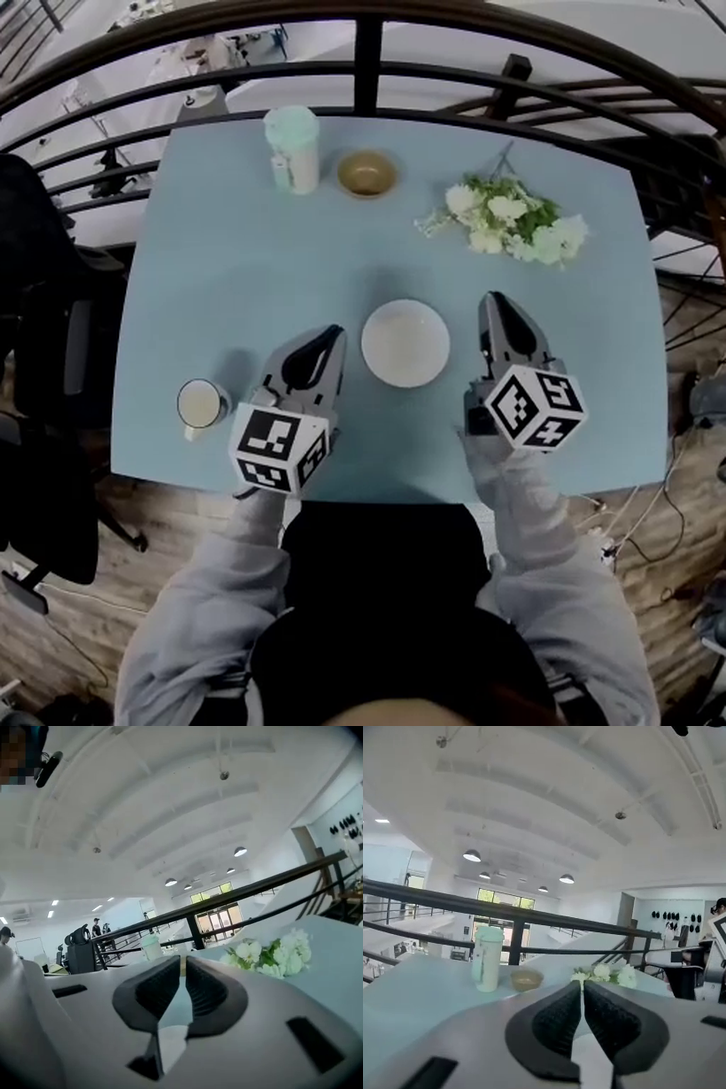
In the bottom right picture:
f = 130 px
From the lens, the tumbler at (487, 956) is about 0.36 m away.
In this image, the depth of point (617, 1003) is roughly 0.06 m.
The distance between the lens and point (681, 965) is 0.12 m.
When point (523, 886) and point (668, 903) are compared by camera distance, the farther is point (523, 886).
Relative to the camera, point (543, 815) sits at a depth of 3.44 m.
The estimated depth of point (555, 880) from the camera is 6.56 m.
